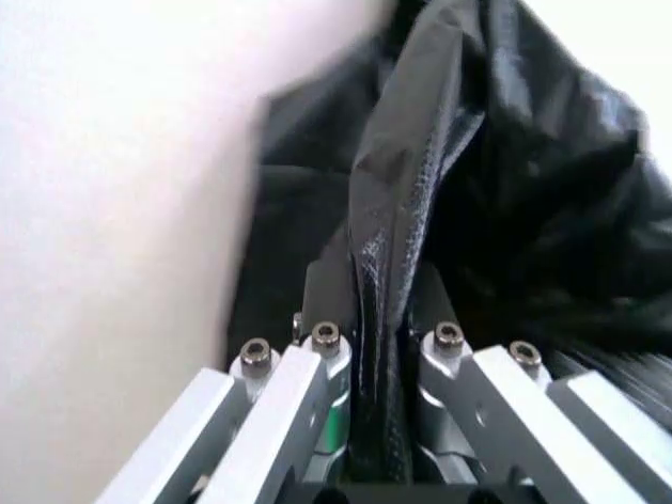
[INFO] the spot at pixel (231, 62) depth from viewpoint (centimetres): 30.5
[INFO] range to the spot at pixel (163, 41) (centimetres): 28.2
[INFO] the spot at pixel (129, 424) depth estimate (centimetres): 37.3
[INFO] estimated depth of the spot at pixel (86, 443) (centimetres): 35.9
[INFO] depth of the spot at pixel (348, 42) (centimetres): 33.6
[INFO] measured depth of the spot at pixel (121, 309) (centimetres): 33.4
[INFO] distance the spot at pixel (348, 42) to the spot at pixel (185, 206) (centimetres): 19.8
